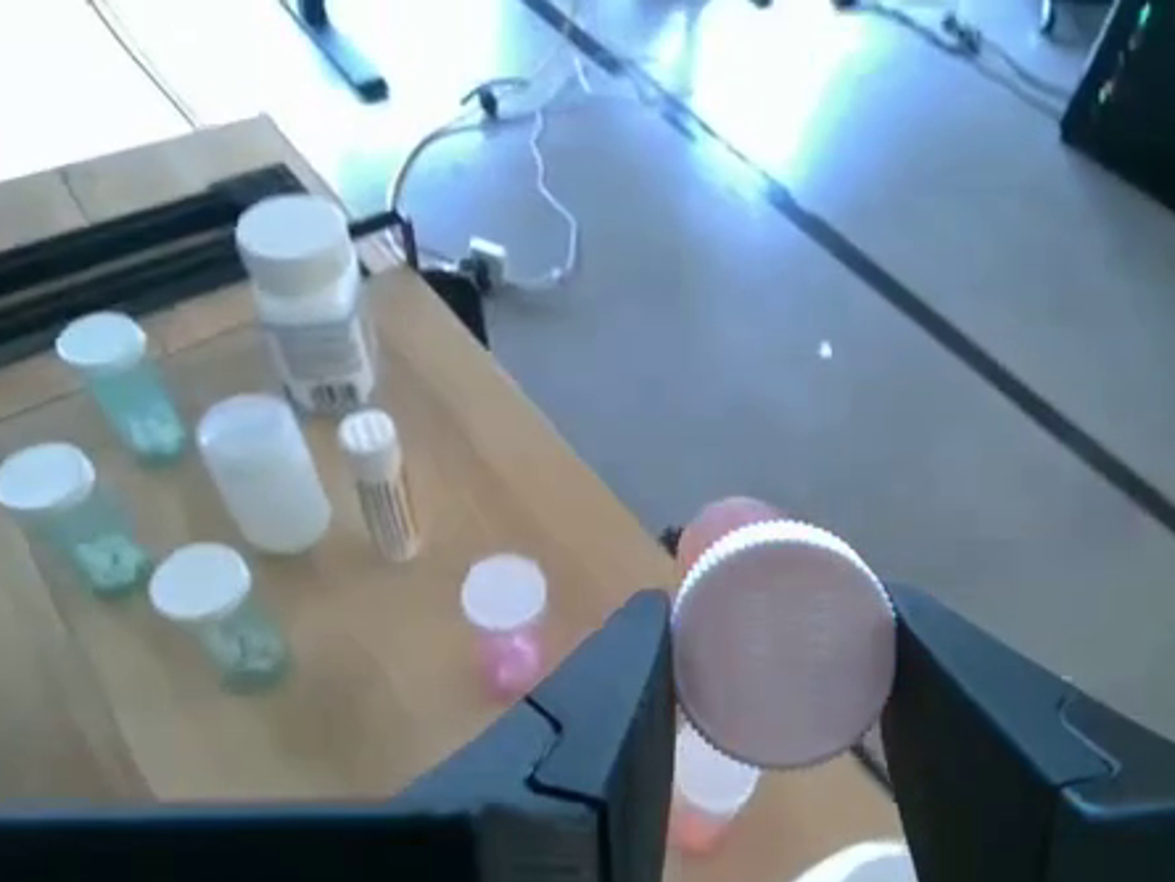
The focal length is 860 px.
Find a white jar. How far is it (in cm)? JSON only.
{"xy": [291, 228], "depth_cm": 32.3}
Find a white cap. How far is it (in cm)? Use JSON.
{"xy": [43, 476], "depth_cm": 27.3}
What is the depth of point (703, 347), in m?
1.849
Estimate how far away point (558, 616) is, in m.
0.335
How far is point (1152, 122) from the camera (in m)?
2.374
